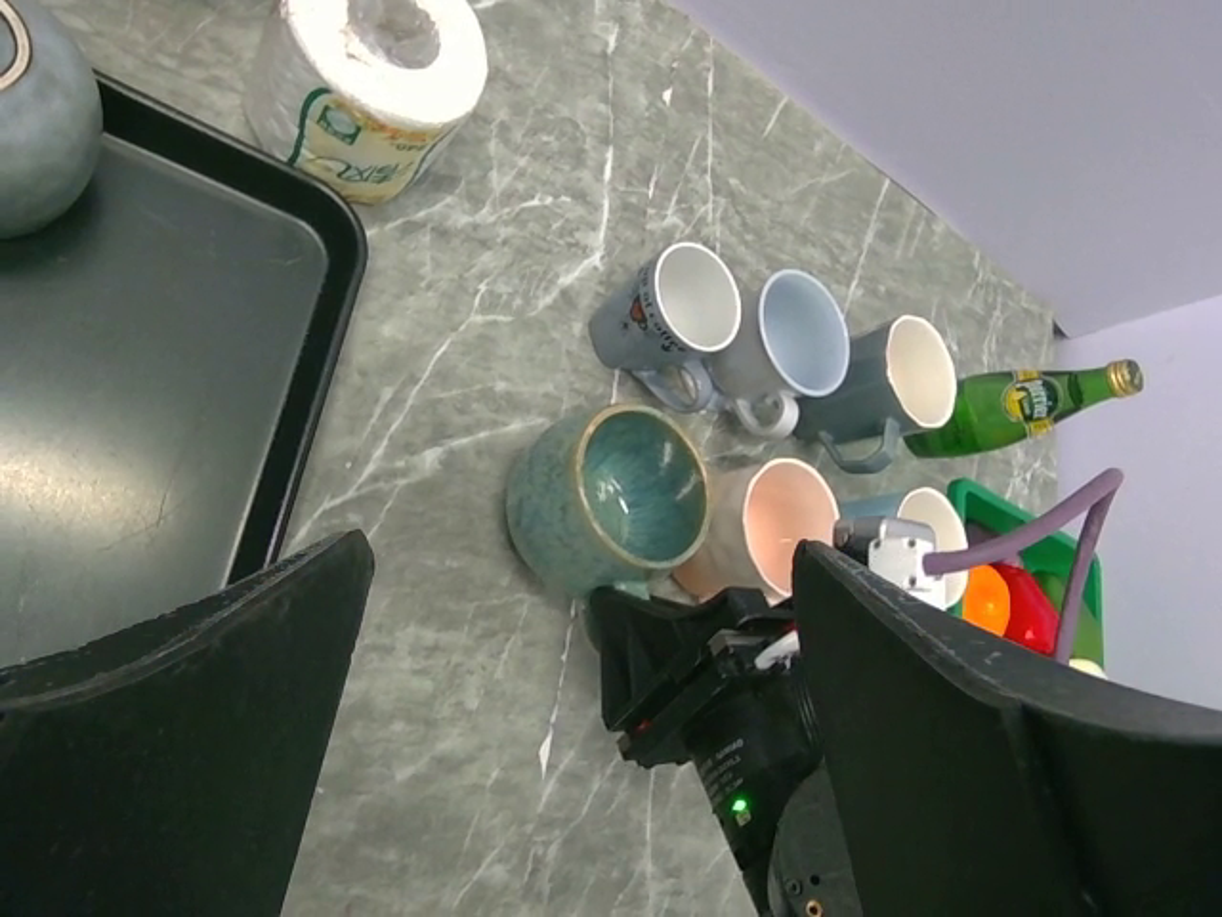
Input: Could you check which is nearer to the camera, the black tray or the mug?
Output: the black tray
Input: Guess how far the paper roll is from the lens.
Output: 34.7 centimeters
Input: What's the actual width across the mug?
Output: 11.6 centimeters
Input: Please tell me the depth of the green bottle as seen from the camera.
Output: 60.0 centimeters
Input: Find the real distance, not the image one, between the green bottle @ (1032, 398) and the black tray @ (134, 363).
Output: 62.0 centimeters
